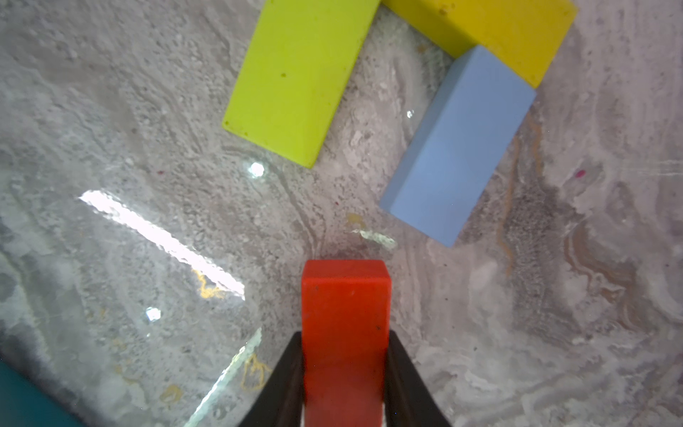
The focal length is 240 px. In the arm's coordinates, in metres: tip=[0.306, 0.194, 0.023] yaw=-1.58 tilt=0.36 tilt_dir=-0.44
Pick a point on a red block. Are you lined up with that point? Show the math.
Red block: at (345, 295)
Where the gripper would land: (343, 346)
Error right in the picture ≈ -0.002 m
Error up in the picture ≈ 0.027 m
Picture right, in the arm's axes = (cos(yaw), sin(yaw)) = (cos(-1.58), sin(-1.58)) = (-0.009, -1.000)
Picture up, in the arm's axes = (-sin(yaw), cos(yaw)) = (1.000, -0.009)
Move = error right · picture right + error up · picture up = -0.002 · (-0.009, -1.000) + 0.027 · (1.000, -0.009) = (0.027, 0.002) m
Target = tip + move = (0.306, 0.194) + (0.027, 0.002) = (0.333, 0.196) m
Length of the move = √(0.027² + 0.002²) = 0.027 m
Lined up (within 0.02 m)? 0.027 ≥ 0.02, so no
